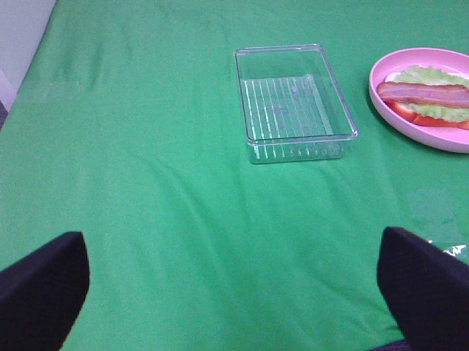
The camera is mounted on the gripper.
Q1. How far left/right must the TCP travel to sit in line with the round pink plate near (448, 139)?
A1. Right: 0.270 meters.

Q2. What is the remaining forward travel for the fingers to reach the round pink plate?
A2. 0.323 meters.

